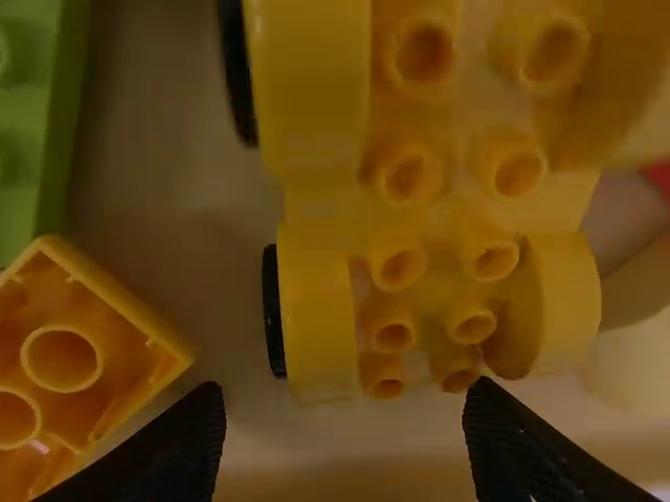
- If I slice the image with a vertical cut through the gripper, which piece, right or left, would contain the orange-yellow block near 63,357?
- left
- Sorting by position in the frame with the lowest in the image listed first, which of the orange-yellow block near 63,357 or the green block near 37,116 comes first?
- the orange-yellow block
